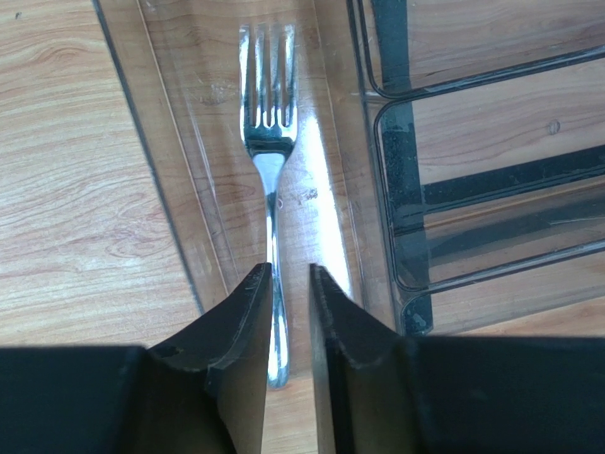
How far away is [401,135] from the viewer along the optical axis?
8.24 inches

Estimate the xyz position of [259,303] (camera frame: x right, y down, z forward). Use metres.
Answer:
(-0.012, 0.021, 0.114)

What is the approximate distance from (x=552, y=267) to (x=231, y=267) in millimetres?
193

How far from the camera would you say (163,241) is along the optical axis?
0.210 metres

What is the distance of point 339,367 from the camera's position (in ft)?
0.212

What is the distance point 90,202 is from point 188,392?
7.07 inches

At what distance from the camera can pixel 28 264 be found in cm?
20.3

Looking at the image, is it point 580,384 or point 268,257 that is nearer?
point 580,384

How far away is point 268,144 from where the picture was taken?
196mm

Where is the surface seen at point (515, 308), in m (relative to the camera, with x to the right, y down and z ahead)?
(0.133, 0.051, 0.257)

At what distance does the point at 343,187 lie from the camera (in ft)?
0.703

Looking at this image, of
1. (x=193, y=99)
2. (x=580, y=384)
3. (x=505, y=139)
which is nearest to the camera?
(x=580, y=384)

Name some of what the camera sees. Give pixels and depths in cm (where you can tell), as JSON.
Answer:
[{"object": "silver metal fork", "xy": [268, 123], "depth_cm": 19.2}, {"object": "clear plastic tray", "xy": [167, 192]}]

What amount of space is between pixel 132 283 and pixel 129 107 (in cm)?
9.1

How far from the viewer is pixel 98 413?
0.031m

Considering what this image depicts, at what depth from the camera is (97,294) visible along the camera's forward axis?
214mm

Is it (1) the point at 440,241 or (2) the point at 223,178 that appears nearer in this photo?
(2) the point at 223,178

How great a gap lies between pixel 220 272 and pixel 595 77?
0.730 ft
